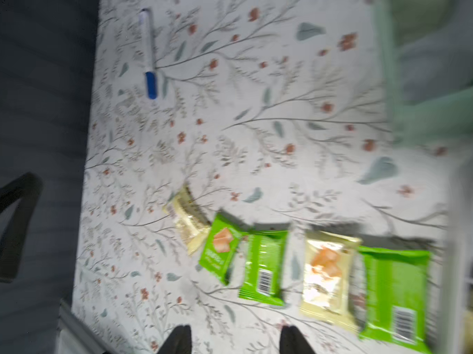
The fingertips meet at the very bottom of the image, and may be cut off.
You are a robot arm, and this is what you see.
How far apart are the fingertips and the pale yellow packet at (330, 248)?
152 mm

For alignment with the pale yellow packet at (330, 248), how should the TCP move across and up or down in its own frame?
86 mm to the right, 45 mm down

